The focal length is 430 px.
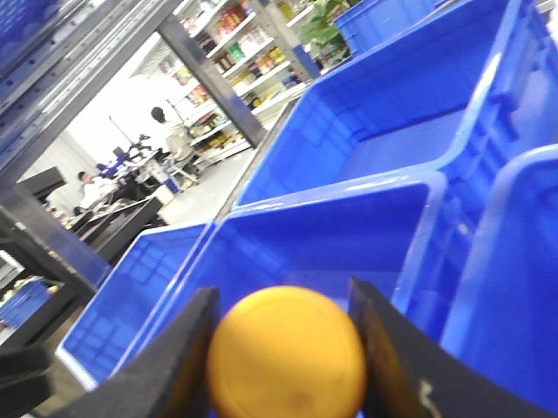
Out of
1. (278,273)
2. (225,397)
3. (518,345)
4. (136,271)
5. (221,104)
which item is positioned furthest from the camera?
(221,104)

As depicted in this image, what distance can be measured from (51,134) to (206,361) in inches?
40.88

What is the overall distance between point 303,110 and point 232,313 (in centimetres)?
75.8

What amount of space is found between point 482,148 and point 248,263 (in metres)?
0.427

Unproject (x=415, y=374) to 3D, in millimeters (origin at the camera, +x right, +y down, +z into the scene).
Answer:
(23, 29, 71)

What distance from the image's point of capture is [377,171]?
77.0cm

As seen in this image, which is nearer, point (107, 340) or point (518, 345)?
point (518, 345)

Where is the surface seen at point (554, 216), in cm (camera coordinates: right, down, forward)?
(22.0, 1.4, 34.3)

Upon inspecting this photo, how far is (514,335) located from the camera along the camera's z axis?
29.9cm

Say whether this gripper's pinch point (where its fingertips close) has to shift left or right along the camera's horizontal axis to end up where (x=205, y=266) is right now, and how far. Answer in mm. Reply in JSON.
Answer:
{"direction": "left", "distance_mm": 115}

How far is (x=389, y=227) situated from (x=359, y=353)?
0.409 m

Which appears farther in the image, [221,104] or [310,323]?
[221,104]

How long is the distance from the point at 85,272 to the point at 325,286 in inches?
26.02

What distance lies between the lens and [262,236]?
69.2 cm

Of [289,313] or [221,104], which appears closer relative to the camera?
[289,313]

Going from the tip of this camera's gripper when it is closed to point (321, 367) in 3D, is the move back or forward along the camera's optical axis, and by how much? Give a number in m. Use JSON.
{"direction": "back", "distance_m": 0.022}

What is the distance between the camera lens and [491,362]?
0.917ft

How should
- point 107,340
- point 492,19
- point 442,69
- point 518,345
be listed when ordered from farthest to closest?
point 107,340, point 442,69, point 492,19, point 518,345

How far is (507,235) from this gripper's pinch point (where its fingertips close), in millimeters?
255

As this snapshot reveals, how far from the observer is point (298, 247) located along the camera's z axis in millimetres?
661

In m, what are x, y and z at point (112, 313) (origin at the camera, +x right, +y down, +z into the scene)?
(-0.386, 0.270, 1.017)

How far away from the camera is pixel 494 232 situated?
30.7cm

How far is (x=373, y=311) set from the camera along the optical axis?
0.094 m

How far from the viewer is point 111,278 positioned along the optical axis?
1.033 meters

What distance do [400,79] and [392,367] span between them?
0.719 m

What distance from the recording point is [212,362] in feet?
0.308

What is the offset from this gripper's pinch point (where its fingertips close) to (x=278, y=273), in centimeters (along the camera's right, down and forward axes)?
(0.1, 9.9, 63.5)
